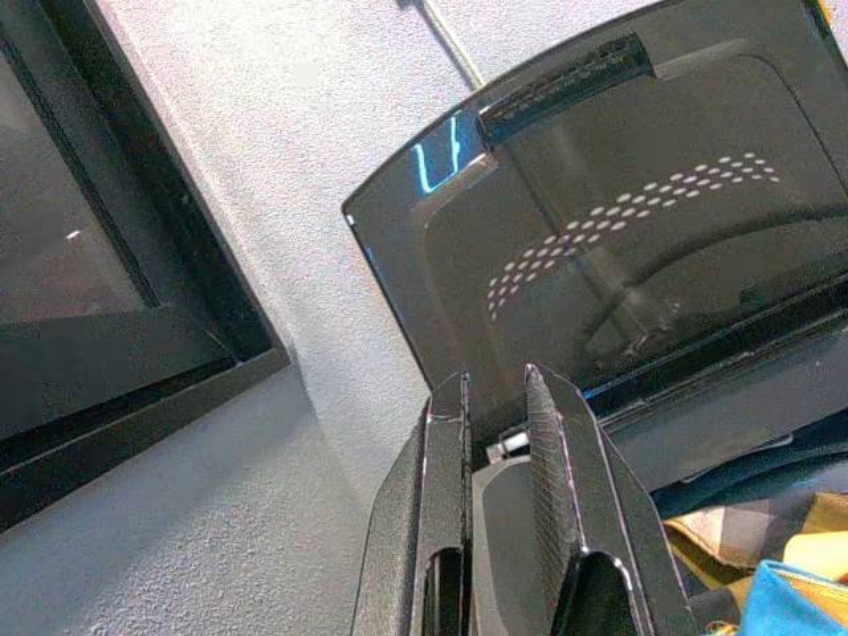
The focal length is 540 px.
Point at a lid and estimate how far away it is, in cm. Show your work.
Location: (604, 221)
Edge pixels: (555, 48), (695, 370)
Size in pixels = √((695 - 555)² + (370 - 48)²) = 351 px
Real size ≈ 30.1 cm
Distance from the camera = focal length × real size / size in pixels = 540 × 30.1 / 351 = 46.3 cm
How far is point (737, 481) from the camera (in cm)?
46.5
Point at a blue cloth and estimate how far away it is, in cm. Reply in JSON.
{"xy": [775, 608], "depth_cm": 32.2}
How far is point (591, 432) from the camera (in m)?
0.084
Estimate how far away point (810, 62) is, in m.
0.441
